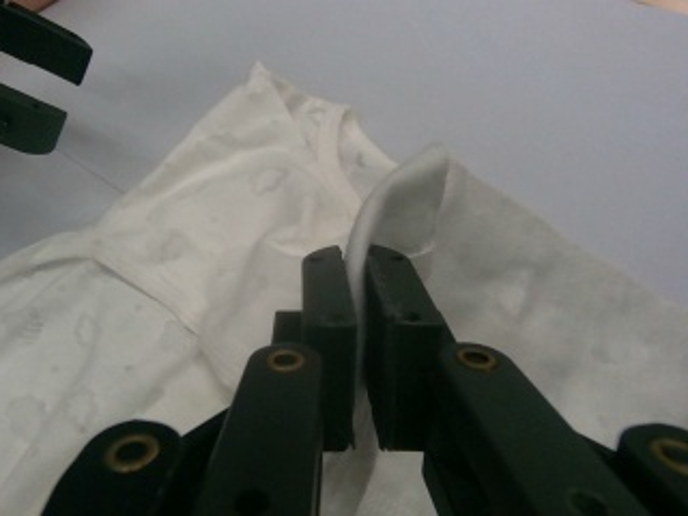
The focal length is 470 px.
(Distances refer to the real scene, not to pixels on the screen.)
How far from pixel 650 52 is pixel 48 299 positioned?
351 millimetres

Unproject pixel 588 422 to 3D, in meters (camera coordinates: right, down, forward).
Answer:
(0.084, 0.057, 0.167)

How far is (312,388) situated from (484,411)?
2.3cm

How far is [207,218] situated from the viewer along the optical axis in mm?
210

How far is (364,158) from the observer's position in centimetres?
23.8

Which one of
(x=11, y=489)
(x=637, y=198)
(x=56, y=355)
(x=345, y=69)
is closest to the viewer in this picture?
(x=11, y=489)

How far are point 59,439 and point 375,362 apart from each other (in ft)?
0.447

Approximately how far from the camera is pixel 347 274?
0.106m

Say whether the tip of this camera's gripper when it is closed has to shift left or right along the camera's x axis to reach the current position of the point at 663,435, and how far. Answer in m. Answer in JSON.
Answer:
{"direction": "right", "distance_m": 0.040}

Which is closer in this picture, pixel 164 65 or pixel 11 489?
pixel 11 489

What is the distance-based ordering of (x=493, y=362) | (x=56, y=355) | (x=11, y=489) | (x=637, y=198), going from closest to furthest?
(x=493, y=362), (x=11, y=489), (x=56, y=355), (x=637, y=198)

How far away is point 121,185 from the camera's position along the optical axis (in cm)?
24.0

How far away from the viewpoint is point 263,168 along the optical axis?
0.719ft

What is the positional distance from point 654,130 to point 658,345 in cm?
12.6

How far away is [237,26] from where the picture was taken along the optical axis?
1.035 ft

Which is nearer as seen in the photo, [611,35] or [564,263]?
[564,263]

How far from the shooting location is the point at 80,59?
22.5cm

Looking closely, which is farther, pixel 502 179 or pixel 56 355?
pixel 502 179

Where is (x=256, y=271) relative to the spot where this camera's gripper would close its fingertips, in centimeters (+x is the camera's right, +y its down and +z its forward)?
(-3.3, -0.3, 6.3)

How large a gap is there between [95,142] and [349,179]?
0.493 feet

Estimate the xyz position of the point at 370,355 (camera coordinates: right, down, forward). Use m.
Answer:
(0.005, 0.019, 0.090)

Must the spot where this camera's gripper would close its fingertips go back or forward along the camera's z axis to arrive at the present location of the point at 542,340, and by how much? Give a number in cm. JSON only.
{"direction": "forward", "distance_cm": 6.8}

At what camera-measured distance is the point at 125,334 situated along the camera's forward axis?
7.35 inches

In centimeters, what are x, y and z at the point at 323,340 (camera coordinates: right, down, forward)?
(-0.4, 1.4, 7.8)

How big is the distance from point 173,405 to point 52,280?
3.37 inches

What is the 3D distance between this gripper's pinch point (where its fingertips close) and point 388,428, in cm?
3.9

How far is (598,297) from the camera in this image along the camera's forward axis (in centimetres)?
19.4
